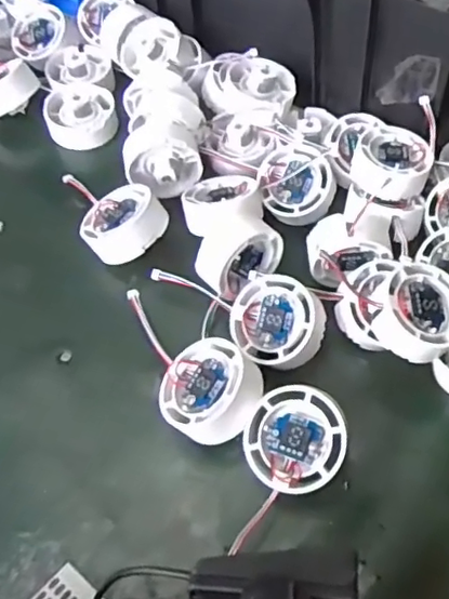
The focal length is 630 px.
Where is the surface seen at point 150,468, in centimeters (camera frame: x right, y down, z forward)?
(-3.9, 9.4, 37.5)

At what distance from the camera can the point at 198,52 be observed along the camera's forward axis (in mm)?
513

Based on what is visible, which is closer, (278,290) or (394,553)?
(394,553)

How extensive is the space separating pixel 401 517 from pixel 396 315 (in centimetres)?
10.8

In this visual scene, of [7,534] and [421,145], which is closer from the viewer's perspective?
[7,534]

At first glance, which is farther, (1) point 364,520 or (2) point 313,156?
(2) point 313,156

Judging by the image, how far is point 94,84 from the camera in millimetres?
535

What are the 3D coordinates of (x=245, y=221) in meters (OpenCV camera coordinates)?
(0.014, -0.051, 0.404)

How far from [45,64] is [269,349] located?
13.34 inches

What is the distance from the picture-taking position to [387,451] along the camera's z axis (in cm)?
36.8

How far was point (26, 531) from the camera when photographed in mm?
363

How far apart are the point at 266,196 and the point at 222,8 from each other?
20.9 cm

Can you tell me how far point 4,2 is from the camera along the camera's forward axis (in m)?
0.595

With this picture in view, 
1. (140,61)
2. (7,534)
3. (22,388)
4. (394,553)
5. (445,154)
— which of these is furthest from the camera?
(140,61)

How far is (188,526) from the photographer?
357mm

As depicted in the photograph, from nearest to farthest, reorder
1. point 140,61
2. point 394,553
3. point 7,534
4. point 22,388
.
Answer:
point 394,553
point 7,534
point 22,388
point 140,61

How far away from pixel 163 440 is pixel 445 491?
0.161 meters

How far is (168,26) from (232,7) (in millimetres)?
73

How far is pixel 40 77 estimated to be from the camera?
0.543 meters

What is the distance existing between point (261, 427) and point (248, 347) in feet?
0.187

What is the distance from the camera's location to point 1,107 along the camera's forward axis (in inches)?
20.67

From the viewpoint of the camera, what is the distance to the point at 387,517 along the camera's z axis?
0.343 m

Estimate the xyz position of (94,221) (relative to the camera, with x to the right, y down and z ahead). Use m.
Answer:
(-0.088, -0.056, 0.448)
